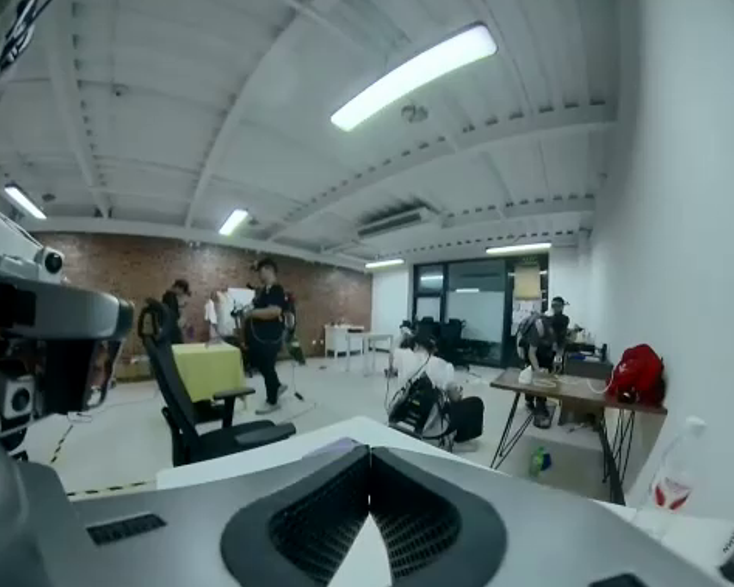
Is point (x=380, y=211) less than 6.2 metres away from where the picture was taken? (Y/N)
Y

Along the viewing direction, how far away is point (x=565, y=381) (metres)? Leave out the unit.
1.132

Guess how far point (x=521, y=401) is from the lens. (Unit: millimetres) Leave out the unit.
2599

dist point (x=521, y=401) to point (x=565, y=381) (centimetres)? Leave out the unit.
191.4

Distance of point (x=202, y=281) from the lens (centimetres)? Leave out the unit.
398.9

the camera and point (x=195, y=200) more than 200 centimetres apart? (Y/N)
Y

